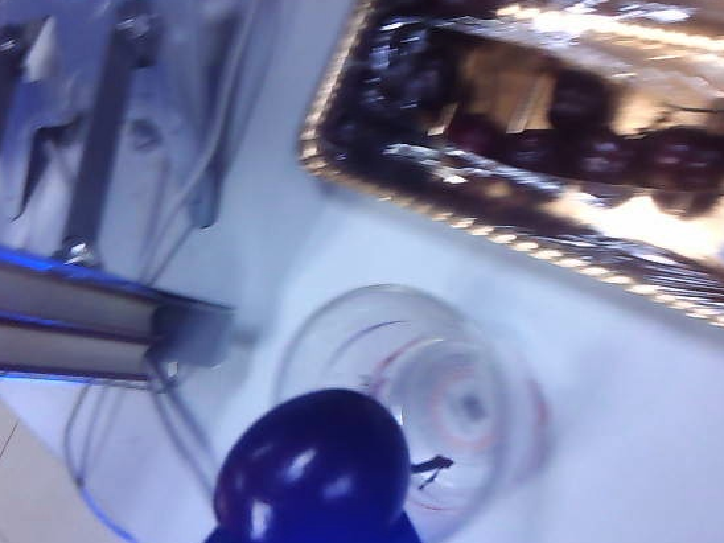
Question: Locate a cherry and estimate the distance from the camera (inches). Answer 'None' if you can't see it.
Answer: [316, 468], 3.3 in

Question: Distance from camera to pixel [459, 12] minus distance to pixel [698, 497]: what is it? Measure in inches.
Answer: approximately 2.4 in

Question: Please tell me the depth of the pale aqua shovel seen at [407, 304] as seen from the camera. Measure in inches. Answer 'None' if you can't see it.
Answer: None

